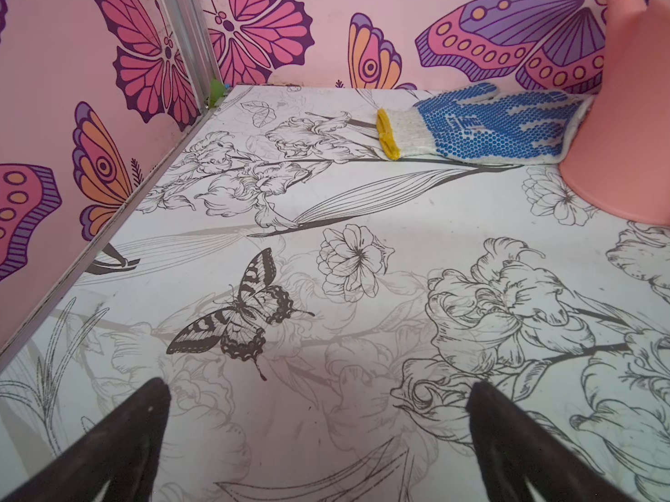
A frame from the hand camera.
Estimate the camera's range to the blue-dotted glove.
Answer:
0.305 meters
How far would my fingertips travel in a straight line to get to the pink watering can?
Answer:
0.253 meters
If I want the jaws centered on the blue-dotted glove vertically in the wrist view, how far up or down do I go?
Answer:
up: 0.031 meters
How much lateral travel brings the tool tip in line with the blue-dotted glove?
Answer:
right: 0.169 meters
